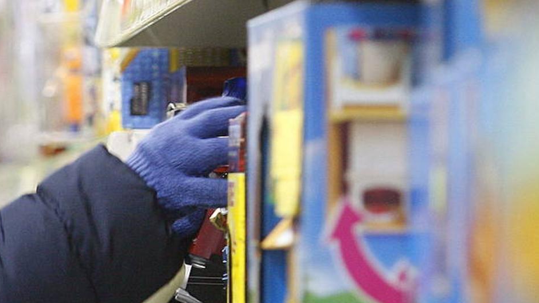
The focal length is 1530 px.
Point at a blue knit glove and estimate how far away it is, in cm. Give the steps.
Position in the image: (188, 161)
Edges: (172, 228), (208, 100)
Apparent size = √((208 − 172)² + (228 − 100)²) = 133 px
True size ≈ 11.5 cm
Distance from the camera = focal length × true size / apparent size = 1530 × 11.5 / 133 = 132.3 cm
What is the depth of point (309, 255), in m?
0.919
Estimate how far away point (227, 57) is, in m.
1.682
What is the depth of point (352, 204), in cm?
91.1
